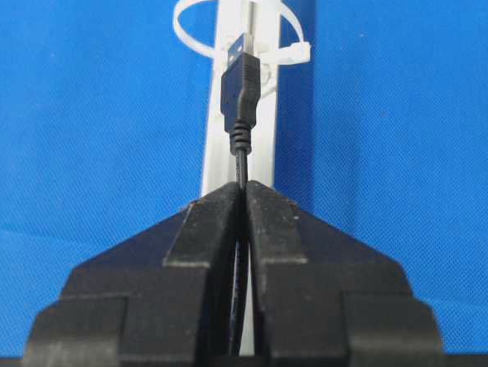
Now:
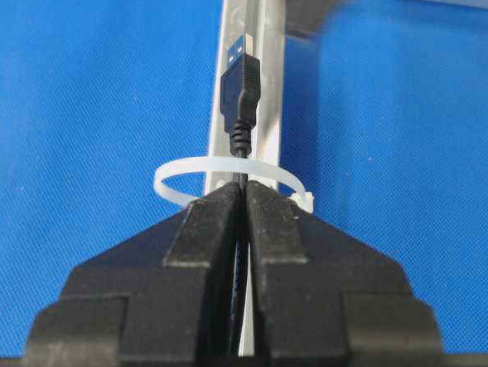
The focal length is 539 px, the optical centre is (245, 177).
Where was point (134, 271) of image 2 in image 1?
on the gripper
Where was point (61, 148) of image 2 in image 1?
[86, 23]
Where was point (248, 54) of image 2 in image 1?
moved
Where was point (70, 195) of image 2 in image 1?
[95, 63]
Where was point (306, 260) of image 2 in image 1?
on the gripper
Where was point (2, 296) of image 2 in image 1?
[40, 143]
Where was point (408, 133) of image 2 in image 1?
[396, 15]
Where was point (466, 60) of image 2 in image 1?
out of view
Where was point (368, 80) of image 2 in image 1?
out of view
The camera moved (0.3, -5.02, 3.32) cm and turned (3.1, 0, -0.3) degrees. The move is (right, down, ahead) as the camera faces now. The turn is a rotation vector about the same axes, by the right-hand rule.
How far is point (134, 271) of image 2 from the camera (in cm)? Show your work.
Same point in image 1: it moves with the camera, so can't triangulate
Depth by eye ≈ 9.3 cm
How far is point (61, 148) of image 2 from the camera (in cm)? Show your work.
Same point in image 1: (86, 23)
Lens distortion: small
With the camera's turn undone = (86, 23) rotated by (-3.1, 0, 0.3) degrees = (89, 53)
Disparity in y = 53 − 148 = -95 px
Pixels from centre = 53 − 177 = -124 px
Depth = (focal length × move down − pixels from centre × move ahead) ÷ disparity = (539 × (-5.02) − (-124) × 3.32) ÷ (-95) = (-2705.78 − (-411.68)) ÷ (-95) = -2294.1 ÷ (-95) = 24.1 cm
